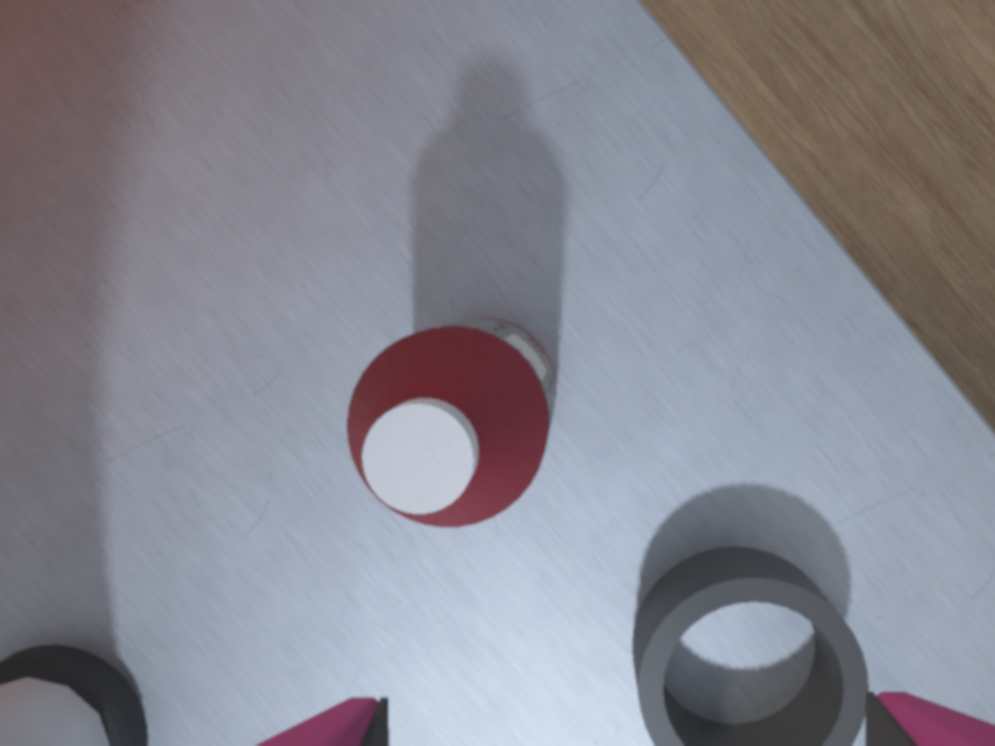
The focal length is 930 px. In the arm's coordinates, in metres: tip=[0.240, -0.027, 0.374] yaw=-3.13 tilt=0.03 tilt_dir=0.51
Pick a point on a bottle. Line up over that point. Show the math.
Bottle: at (437, 437)
Going straight down, the gripper lands at: (592, 424)
Error right in the image ≈ -0.044 m
Error up in the image ≈ 0.024 m
Image right, in the arm's axes = (cos(yaw), sin(yaw)) = (cos(-3.13), sin(-3.13)) = (-1.000, -0.012)
Image up, in the arm's axes = (-sin(yaw), cos(yaw)) = (0.012, -1.000)
Move = error right × image right + error up × image up = -0.044 × (-1.000, -0.012) + 0.024 × (0.012, -1.000) = (0.044, -0.023) m
New position = tip + move = (0.240, -0.027) + (0.044, -0.023) = (0.284, -0.050) m
Length of the move = √(0.044² + (-0.023)²) = 0.050 m
Already lined up (within 0.02 m)? 0.050 ≥ 0.02, so no
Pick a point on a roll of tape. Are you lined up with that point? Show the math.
Roll of tape: at (748, 580)
Going straight down, the gripper lands at: (592, 424)
Error right in the image ≈ 0.064 m
Error up in the image ≈ -0.059 m
Image right, in the arm's axes = (cos(yaw), sin(yaw)) = (cos(-3.13), sin(-3.13)) = (-1.000, -0.012)
Image up, in the arm's axes = (-sin(yaw), cos(yaw)) = (0.012, -1.000)
Move = error right × image right + error up × image up = 0.064 × (-1.000, -0.012) + (-0.059) × (0.012, -1.000) = (-0.065, 0.058) m
New position = tip + move = (0.240, -0.027) + (-0.065, 0.058) = (0.175, 0.031) m
Length of the move = √((-0.065)² + 0.058²) = 0.087 m
Lined up (within 0.02 m)? 0.087 ≥ 0.02, so no
